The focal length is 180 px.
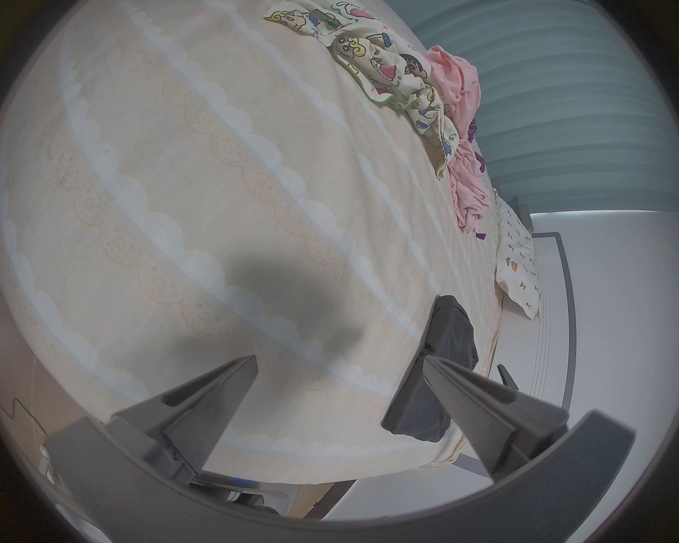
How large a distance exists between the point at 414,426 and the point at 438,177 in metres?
0.373

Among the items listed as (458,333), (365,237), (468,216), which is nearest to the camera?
(365,237)

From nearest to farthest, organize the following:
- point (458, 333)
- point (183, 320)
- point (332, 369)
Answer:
point (183, 320)
point (332, 369)
point (458, 333)

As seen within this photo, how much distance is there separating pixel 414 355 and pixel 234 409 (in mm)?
214

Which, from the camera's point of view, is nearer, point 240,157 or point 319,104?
point 240,157

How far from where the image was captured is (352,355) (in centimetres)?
14.7

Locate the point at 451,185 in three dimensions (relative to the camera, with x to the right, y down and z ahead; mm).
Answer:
(232, -178, 322)

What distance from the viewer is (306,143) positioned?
0.388ft

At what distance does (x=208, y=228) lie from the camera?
83mm

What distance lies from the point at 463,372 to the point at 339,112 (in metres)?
0.209

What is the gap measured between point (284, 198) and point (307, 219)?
21mm

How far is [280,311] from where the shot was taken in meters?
0.109

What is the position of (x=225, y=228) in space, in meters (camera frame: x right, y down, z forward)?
(-0.062, -0.023, 0.089)

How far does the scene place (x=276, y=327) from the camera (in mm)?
107

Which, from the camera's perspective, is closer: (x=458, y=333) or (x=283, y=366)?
(x=283, y=366)

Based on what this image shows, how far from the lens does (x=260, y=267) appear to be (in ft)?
0.334

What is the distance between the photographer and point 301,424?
0.113m

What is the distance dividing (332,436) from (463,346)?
0.232 metres

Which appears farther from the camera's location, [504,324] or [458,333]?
[504,324]

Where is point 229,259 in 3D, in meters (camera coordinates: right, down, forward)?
(-0.059, -0.007, 0.090)

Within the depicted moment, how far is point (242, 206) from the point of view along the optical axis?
0.309 ft

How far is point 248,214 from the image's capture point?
3.81 inches

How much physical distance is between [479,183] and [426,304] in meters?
0.281
